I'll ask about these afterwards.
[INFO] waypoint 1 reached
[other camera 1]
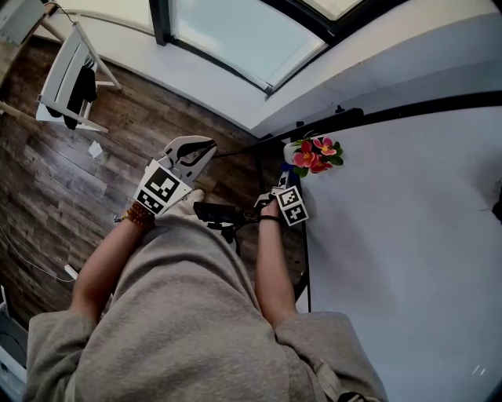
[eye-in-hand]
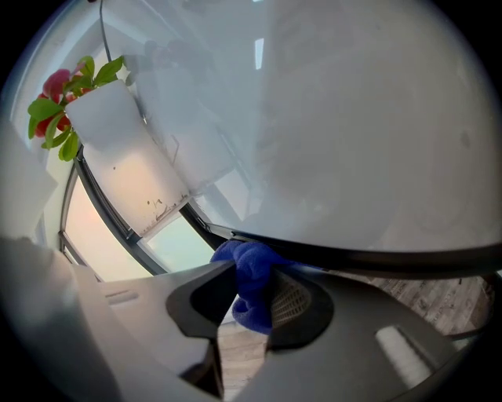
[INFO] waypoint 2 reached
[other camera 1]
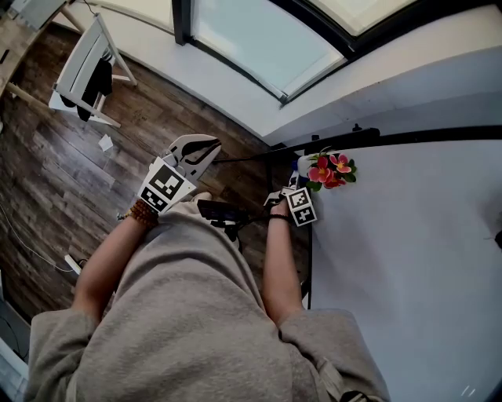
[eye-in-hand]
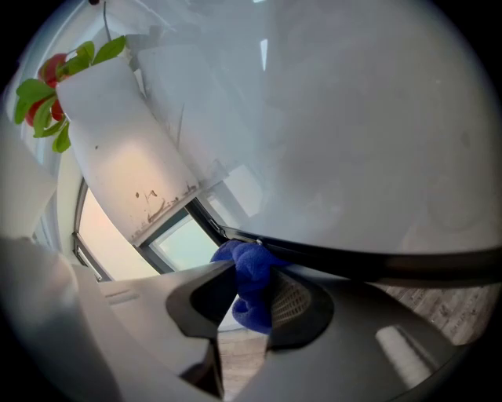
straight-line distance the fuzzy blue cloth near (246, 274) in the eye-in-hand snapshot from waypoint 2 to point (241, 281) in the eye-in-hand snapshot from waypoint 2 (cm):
1
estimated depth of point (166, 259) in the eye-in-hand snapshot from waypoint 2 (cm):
85
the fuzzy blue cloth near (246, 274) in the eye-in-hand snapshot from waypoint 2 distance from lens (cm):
9
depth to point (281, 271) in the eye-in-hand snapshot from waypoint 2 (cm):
8
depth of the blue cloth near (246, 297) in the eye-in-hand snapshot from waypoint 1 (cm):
9
